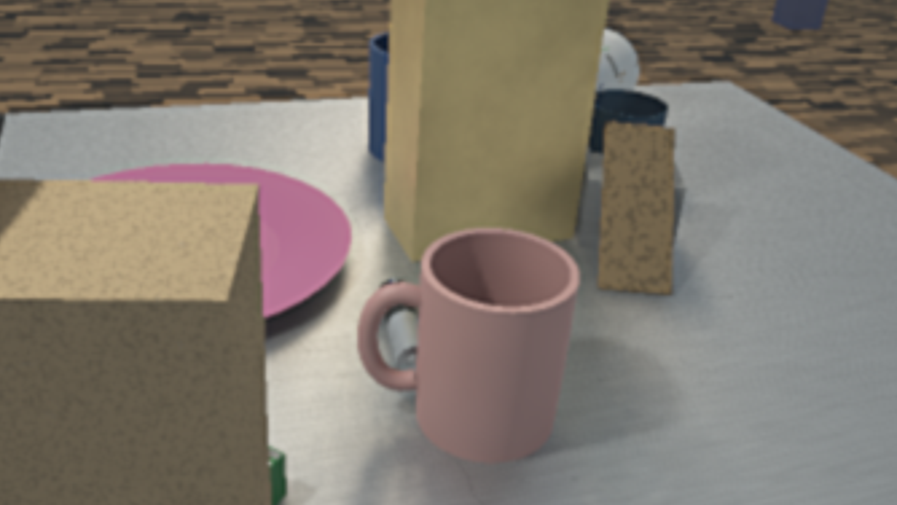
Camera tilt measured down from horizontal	31 degrees
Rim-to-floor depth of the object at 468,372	80 millimeters
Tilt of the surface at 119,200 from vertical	90 degrees
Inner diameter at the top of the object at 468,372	64 millimeters
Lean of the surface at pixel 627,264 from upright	45 degrees
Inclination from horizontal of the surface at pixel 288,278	15 degrees
